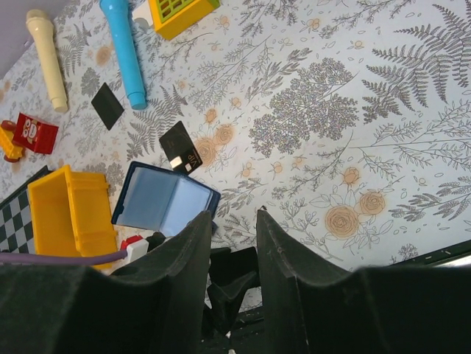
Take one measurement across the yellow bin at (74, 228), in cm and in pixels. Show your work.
Real span ≈ 13.2 cm
Edge pixels: (32, 216), (109, 207)
Apparent span = √((109 - 32)² + (216 - 207)²) = 78 px
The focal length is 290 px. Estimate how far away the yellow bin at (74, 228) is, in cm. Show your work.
Depth = focal length × real span / apparent span = 290 × 13.2 / 78 = 49.1 cm
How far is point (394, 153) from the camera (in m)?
0.33
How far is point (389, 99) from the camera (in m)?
0.33
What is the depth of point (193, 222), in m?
0.12
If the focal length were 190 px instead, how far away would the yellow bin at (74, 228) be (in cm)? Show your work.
Depth = focal length × real span / apparent span = 190 × 13.2 / 78 = 32.2 cm
